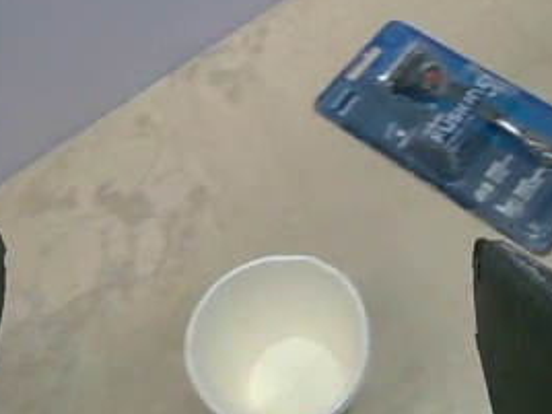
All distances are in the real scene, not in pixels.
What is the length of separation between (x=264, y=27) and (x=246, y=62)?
0.04m

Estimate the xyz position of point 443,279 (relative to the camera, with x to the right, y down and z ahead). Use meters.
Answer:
(0.109, 0.046, 0.529)

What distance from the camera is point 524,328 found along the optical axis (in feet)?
0.40

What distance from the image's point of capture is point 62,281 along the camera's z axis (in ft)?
1.86

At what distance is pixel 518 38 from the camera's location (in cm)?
60.1

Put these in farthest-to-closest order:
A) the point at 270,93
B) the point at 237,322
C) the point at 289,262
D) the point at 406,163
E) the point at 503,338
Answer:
the point at 270,93 → the point at 406,163 → the point at 237,322 → the point at 289,262 → the point at 503,338

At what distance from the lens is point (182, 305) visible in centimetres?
54.6

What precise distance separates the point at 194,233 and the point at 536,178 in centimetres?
23.9

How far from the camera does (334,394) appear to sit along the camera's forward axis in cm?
48.7

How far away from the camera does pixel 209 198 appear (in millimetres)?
578

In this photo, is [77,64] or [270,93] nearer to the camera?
[77,64]

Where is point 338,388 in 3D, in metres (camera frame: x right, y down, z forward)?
(0.037, 0.106, 0.488)

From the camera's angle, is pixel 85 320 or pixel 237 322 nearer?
pixel 237 322

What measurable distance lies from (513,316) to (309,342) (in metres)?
0.38

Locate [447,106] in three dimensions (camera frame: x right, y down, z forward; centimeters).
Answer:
(12.0, -7.1, 55.8)

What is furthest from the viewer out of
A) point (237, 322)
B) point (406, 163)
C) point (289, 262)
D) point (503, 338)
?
point (406, 163)

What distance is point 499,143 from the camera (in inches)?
22.07

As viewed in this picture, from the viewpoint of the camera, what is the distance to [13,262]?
1.892 feet

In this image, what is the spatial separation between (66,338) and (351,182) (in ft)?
0.72

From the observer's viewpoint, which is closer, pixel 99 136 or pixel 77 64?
pixel 77 64

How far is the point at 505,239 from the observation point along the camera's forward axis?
0.54 meters

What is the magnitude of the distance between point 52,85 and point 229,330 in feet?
0.78

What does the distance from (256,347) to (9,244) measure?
0.699 feet
